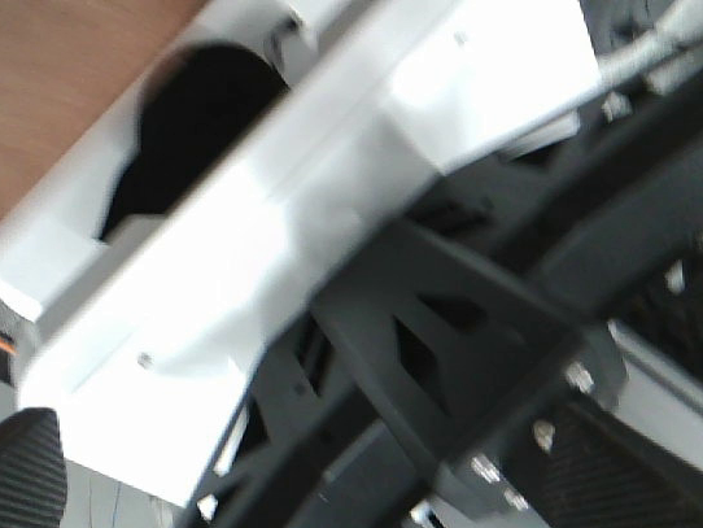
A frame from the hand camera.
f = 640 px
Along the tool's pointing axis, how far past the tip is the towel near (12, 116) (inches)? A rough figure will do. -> 2 in.
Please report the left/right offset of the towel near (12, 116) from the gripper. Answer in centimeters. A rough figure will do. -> 7 cm to the left to line up with the towel near (12, 116).
